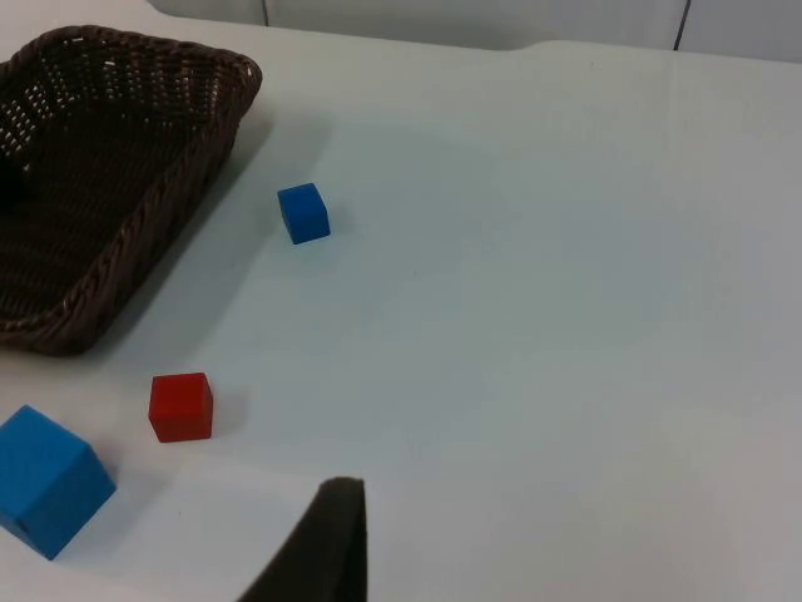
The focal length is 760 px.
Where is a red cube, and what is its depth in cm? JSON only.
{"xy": [181, 408], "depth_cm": 42.8}
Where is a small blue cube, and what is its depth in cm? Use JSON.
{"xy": [305, 212], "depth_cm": 53.5}
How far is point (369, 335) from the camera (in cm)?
49.6
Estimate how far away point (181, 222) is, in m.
0.550
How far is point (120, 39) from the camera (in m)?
0.605
